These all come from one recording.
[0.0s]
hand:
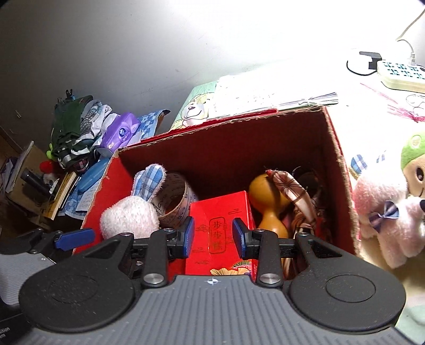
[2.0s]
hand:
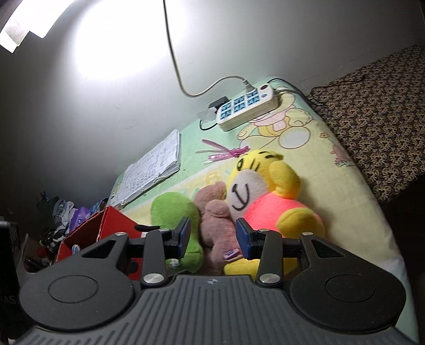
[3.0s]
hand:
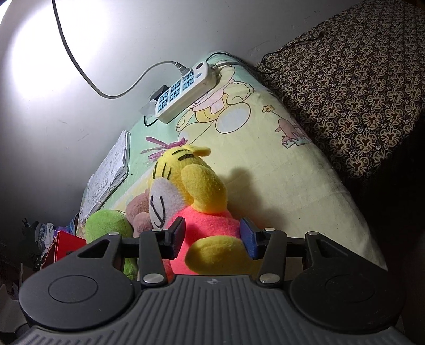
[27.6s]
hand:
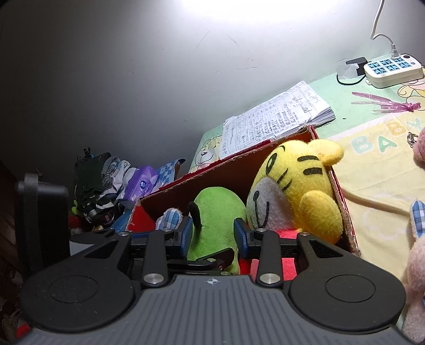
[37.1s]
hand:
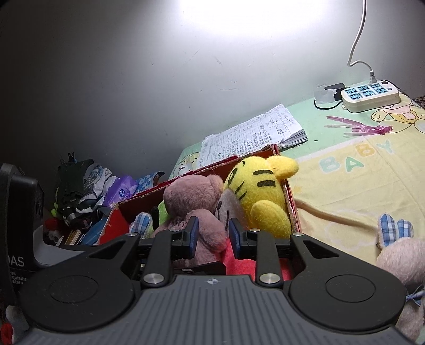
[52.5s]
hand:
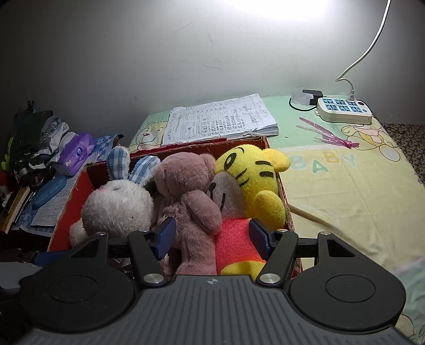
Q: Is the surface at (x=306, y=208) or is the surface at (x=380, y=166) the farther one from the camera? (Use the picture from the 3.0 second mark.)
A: surface at (x=380, y=166)
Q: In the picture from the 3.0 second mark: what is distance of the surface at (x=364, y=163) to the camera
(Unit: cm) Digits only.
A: 24.8
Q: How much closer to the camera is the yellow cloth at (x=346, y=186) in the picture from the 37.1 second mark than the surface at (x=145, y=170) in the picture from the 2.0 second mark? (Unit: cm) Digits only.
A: 34.4
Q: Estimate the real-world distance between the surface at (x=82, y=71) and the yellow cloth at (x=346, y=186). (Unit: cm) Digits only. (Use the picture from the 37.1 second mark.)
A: 88.2
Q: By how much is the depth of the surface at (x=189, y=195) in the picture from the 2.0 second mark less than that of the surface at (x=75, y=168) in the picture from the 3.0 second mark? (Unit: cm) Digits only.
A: 22.0
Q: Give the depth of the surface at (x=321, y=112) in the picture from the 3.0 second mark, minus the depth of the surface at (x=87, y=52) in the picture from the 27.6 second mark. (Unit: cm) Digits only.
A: -17.5
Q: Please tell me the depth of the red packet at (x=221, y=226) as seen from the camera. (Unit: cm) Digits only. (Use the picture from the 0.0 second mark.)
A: 23.1
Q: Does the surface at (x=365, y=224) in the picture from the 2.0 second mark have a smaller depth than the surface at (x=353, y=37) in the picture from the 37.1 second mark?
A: yes
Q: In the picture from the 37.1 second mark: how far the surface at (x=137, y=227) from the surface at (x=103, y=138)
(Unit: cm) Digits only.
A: 63.6
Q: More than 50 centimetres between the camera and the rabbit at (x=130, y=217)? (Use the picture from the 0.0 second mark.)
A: no
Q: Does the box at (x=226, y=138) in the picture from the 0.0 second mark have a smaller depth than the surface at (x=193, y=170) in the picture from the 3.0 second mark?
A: no
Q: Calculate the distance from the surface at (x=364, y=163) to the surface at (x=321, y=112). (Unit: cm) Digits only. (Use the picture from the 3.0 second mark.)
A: 14.3
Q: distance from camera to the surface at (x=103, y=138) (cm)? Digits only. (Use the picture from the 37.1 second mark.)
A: 75.5
